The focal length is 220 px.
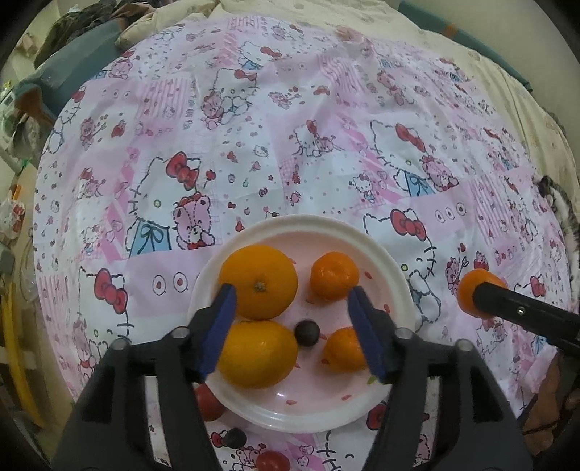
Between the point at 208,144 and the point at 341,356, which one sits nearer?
the point at 341,356

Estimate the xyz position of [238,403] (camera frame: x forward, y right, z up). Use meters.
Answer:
(0.137, -0.042, -0.138)

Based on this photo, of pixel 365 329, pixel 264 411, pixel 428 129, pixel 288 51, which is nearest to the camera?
pixel 365 329

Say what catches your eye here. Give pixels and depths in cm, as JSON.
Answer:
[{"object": "plate", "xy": [399, 279], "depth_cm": 19.0}]

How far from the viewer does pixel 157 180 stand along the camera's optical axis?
0.223 meters

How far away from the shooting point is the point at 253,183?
22.9 cm

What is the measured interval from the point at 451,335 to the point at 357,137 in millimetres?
281

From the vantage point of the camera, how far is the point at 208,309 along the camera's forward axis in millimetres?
92

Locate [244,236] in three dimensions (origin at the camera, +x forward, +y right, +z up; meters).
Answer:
(0.201, -0.042, -0.004)

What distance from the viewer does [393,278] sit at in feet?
0.633

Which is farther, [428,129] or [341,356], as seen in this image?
[428,129]

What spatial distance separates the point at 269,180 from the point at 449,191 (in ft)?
0.795

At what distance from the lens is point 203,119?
0.922 feet

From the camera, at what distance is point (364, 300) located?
0.335 feet

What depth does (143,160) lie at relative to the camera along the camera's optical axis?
23.8cm

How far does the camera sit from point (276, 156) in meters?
0.242

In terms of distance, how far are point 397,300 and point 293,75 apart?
0.366 metres

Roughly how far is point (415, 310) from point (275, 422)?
6.70 inches
